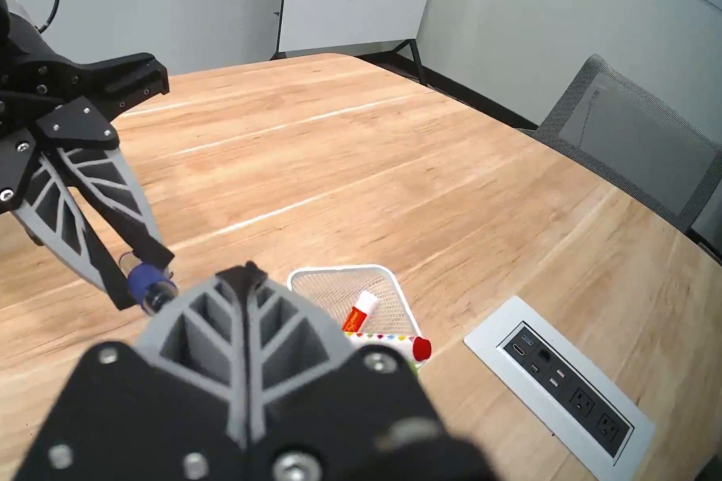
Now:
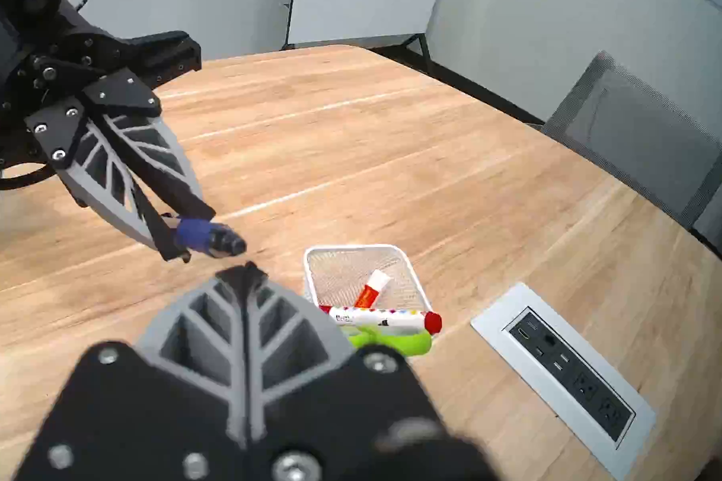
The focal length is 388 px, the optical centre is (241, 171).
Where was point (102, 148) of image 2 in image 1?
[54, 185]
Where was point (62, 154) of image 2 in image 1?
[10, 194]
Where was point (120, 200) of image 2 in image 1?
[71, 243]
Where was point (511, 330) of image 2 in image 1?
[505, 346]
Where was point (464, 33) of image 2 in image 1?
[455, 38]
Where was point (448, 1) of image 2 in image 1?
[438, 7]
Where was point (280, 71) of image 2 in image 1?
[268, 82]
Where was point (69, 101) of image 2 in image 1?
[21, 134]
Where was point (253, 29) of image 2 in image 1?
[242, 39]
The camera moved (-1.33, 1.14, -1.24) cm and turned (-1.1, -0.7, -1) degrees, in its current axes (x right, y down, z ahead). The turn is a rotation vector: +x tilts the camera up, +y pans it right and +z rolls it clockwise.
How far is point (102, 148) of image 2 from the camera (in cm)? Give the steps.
Match in image 1: (54, 185)
Lens distortion: small
Without the rotation = (54, 185) rotated by (1.1, 0.7, 1) degrees = (60, 174)
Shift in x = 60 - 102 = -42 px
Pixels from centre = 60 - 241 = -181 px
Depth = (focal length × move right - pixels from centre × move ahead) / shift = (388 × (-1.33) - (-181) × (-1.24)) / (-42) = (-516.04 - 224.44) / (-42) = -740.48 / (-42) = 17.6 cm
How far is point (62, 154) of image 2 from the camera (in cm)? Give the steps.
Match in image 1: (10, 194)
Lens distortion: too large to triangulate
Depth by eye ≈ 16.0 cm
